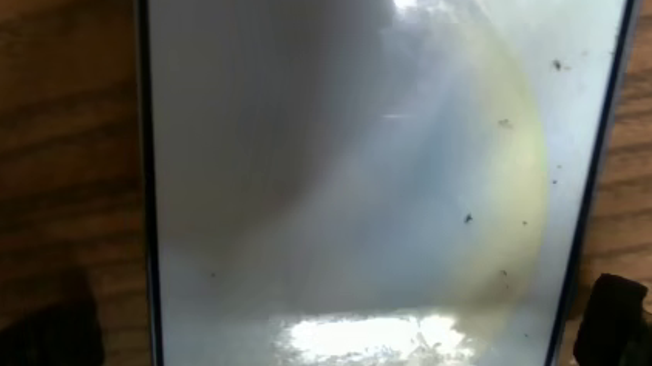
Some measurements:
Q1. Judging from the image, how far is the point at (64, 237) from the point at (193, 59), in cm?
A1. 4.5 cm.

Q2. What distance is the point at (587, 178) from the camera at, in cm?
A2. 10.1 cm.

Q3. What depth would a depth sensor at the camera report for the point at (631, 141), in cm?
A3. 10.1 cm.

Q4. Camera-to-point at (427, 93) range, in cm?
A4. 9.1 cm.

